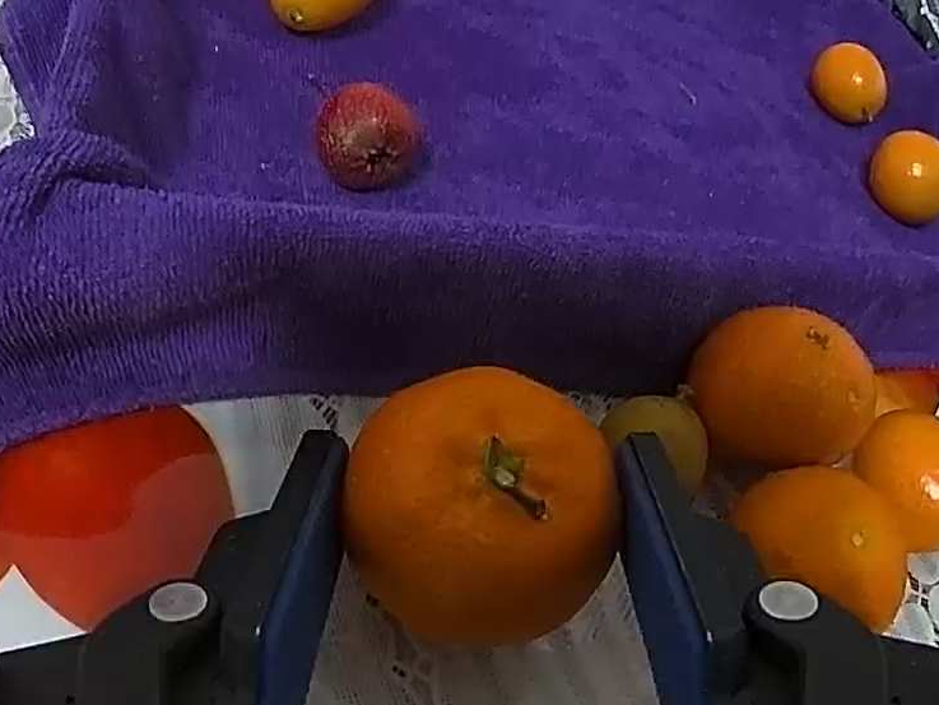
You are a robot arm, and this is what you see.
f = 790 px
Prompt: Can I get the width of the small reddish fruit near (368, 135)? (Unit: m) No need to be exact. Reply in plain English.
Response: The span of the small reddish fruit near (368, 135) from edge to edge is 0.02 metres.

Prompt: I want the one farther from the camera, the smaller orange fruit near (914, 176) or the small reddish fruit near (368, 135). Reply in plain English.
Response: For the smaller orange fruit near (914, 176) versus the small reddish fruit near (368, 135), the deeper object is the smaller orange fruit.

